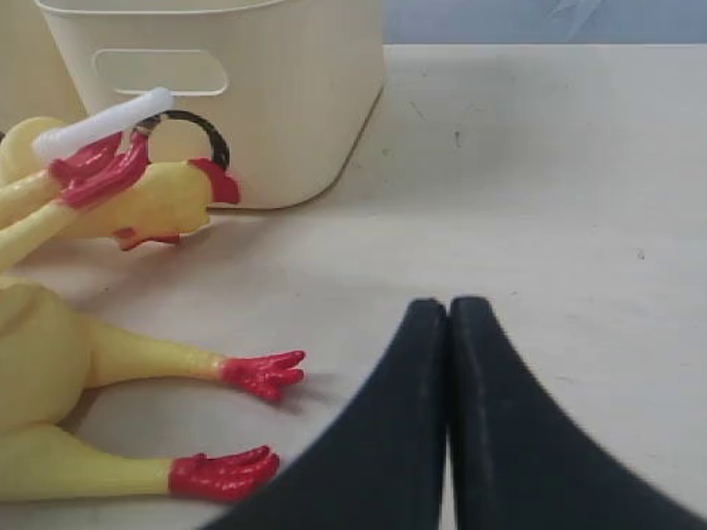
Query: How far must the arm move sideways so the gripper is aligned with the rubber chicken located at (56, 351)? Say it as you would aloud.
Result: seven inches to the left
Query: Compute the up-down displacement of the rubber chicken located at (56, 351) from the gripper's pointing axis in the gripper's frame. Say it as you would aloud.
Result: four inches down
